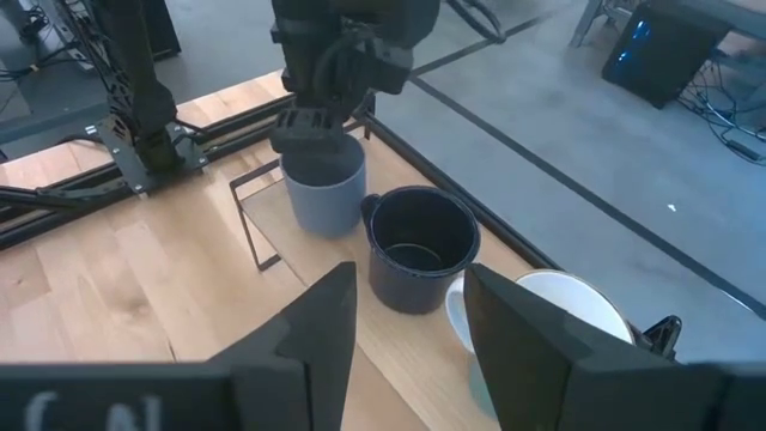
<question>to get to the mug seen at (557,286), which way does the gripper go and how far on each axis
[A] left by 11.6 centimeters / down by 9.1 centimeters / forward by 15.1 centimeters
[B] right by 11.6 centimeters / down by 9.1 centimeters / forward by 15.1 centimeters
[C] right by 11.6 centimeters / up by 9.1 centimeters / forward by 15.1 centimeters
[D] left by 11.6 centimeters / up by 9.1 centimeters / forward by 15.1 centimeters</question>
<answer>[B]</answer>
